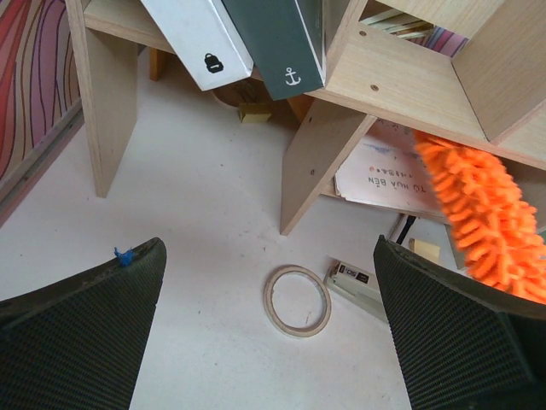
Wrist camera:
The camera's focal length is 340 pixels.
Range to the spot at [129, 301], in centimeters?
Its depth is about 11.1 cm.
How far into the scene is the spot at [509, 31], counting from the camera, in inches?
Estimated at 13.1 in.
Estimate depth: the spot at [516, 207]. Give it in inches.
About 12.6 in.
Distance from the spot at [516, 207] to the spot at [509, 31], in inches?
Somewhere around 7.0 in.
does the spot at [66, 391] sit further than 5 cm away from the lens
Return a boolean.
True
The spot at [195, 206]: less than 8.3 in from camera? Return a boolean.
False
